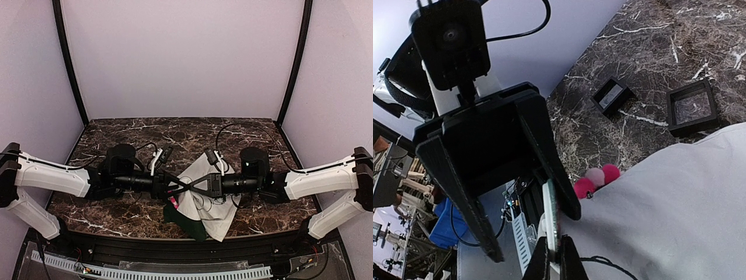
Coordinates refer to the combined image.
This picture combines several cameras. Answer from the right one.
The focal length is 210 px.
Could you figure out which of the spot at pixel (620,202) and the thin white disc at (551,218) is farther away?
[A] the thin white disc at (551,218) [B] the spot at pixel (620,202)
[B]
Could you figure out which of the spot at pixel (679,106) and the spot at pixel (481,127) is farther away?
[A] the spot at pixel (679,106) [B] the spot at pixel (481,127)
[A]
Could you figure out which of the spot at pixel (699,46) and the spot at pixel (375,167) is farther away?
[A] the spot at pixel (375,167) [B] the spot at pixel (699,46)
[A]
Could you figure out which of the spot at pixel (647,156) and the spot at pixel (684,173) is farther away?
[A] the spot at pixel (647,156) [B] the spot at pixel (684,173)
[A]
